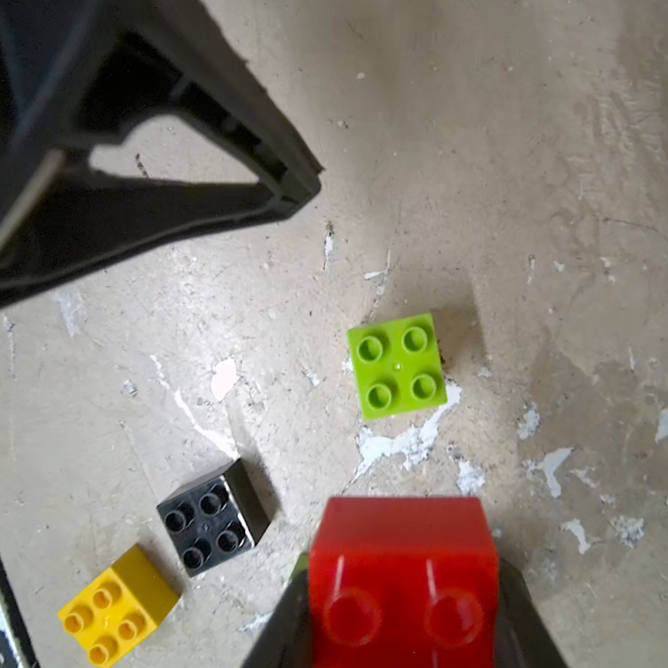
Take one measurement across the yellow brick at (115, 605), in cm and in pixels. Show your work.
True span: about 3.1 cm
Edge pixels: (94, 579), (144, 639)
Span in pixels = sqrt((144 - 94)^2 + (639 - 579)^2) = 78 px
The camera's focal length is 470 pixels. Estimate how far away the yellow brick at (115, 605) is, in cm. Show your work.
Depth = focal length * true span / span in pixels = 470 * 3.1 / 78 = 18.7 cm
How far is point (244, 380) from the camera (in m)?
0.208
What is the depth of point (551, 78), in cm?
19.7
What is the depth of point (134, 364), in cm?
20.9
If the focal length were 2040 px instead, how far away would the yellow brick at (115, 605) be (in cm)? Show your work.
Depth = focal length * true span / span in pixels = 2040 * 3.1 / 78 = 81.1 cm
